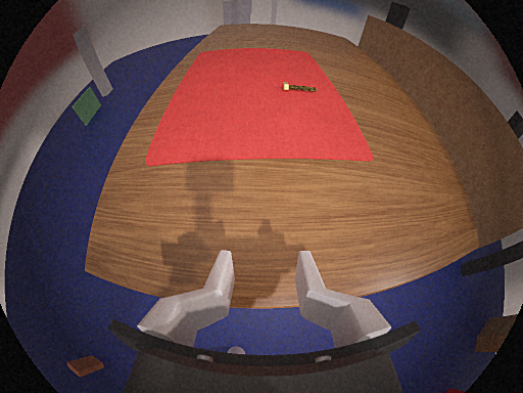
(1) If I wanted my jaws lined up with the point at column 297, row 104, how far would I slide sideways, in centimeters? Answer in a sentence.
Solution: The left/right displacement of the point at column 297, row 104 relative to the tool tip is 5.2 cm right.
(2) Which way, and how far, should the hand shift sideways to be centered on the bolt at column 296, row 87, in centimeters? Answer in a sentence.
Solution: The lateral shift required before the jaws line up with the bolt at column 296, row 87 is 5.5 cm right.
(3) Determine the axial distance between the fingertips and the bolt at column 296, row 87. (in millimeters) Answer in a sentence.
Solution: For the fingertips to be even with the bolt at column 296, row 87, the arm must advance 240 mm.
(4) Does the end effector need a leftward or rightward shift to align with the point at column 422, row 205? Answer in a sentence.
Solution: The side of the gripper that the point at column 422, row 205 is on is the right.
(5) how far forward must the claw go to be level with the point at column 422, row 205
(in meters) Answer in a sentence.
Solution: Along the tool axis, the point at column 422, row 205 sits beyond the tool tip by 0.101 m.
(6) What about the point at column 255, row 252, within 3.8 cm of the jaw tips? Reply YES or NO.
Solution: NO
